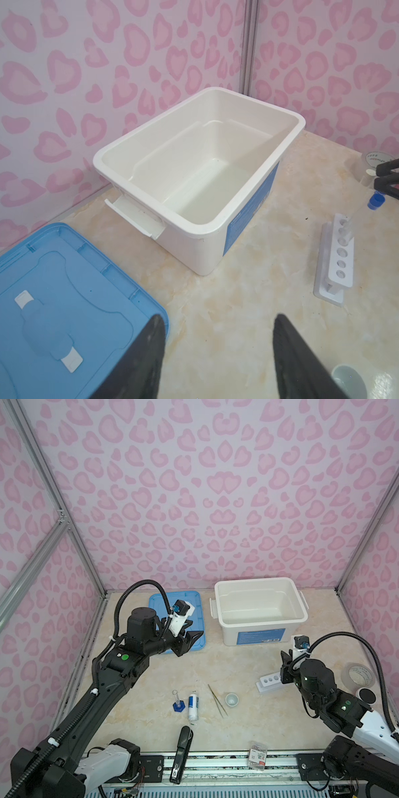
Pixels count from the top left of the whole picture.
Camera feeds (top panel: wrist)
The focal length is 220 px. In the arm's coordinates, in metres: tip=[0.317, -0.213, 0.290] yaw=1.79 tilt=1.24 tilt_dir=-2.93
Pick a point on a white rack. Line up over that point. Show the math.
White rack: pixel (336, 263)
Going straight down, the gripper lands at: (212, 397)
Gap right in the picture ≈ 0.204 m
Gap up in the picture ≈ 0.153 m
Picture right, in the arm's axes = (cos(yaw), sin(yaw)) = (cos(1.79), sin(1.79)) = (-0.217, 0.976)
Picture up, in the arm's axes = (-sin(yaw), cos(yaw)) = (-0.976, -0.217)
Move = gap right × picture right + gap up × picture up = 0.204 × (-0.217, 0.976) + 0.153 × (-0.976, -0.217) = (-0.194, 0.166) m
New position = tip + move = (0.317, -0.213) + (-0.194, 0.166) = (0.123, -0.047) m
Distance to move = √((-0.194)² + 0.166²) = 0.255 m
Already lined up (within 0.02 m)? 0.255 ≥ 0.02, so no
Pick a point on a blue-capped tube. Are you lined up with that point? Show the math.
Blue-capped tube: pixel (376, 201)
Going straight down, the gripper lands at: (212, 397)
Gap right in the picture ≈ 0.224 m
Gap up in the picture ≈ 0.178 m
Picture right, in the arm's axes = (cos(yaw), sin(yaw)) = (cos(1.79), sin(1.79)) = (-0.217, 0.976)
Picture up, in the arm's axes = (-sin(yaw), cos(yaw)) = (-0.976, -0.217)
Move = gap right × picture right + gap up × picture up = 0.224 × (-0.217, 0.976) + 0.178 × (-0.976, -0.217) = (-0.222, 0.180) m
New position = tip + move = (0.317, -0.213) + (-0.222, 0.180) = (0.095, -0.033) m
Distance to move = √((-0.222)² + 0.180²) = 0.286 m
Lined up (within 0.02 m)? 0.286 ≥ 0.02, so no
